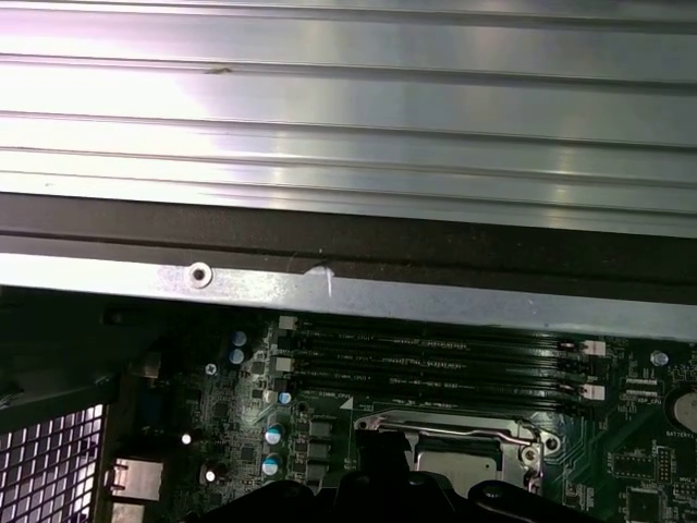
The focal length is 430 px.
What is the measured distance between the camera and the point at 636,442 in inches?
8.35

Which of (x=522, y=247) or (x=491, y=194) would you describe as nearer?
(x=522, y=247)

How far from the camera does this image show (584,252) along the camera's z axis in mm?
77

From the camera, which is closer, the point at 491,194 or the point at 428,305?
the point at 428,305

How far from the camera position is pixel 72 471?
174mm

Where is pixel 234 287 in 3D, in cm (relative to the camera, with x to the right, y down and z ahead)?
(-2.1, 0.4, 8.1)

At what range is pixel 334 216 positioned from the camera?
80 millimetres

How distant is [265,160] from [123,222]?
19.0 centimetres

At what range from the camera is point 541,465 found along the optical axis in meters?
0.209

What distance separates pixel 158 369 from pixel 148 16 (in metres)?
0.224

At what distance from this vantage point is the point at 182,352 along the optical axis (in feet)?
0.756

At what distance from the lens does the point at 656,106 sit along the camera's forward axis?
9.73 inches

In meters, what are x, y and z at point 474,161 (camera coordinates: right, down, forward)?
(0.075, -0.063, 0.255)

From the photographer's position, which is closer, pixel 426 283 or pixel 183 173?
pixel 426 283

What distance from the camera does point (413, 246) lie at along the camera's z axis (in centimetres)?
7.9

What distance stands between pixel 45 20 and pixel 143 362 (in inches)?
9.49

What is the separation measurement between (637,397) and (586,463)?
0.042 meters

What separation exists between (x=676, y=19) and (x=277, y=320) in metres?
0.288

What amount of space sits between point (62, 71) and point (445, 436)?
321 millimetres

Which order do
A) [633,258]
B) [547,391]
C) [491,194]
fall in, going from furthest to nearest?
[491,194], [547,391], [633,258]

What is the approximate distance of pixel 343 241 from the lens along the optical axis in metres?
0.080

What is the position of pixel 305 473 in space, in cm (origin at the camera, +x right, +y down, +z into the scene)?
(-2.1, 10.3, 21.4)

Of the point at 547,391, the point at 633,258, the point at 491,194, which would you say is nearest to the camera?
the point at 633,258
